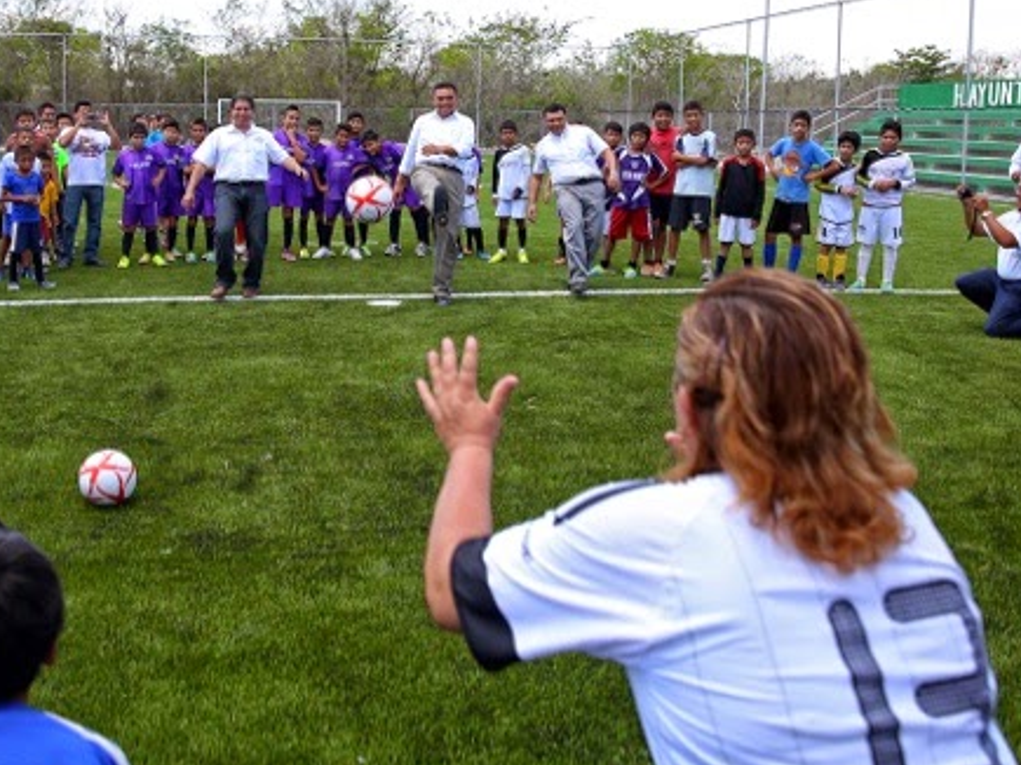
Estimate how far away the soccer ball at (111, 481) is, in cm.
518.4
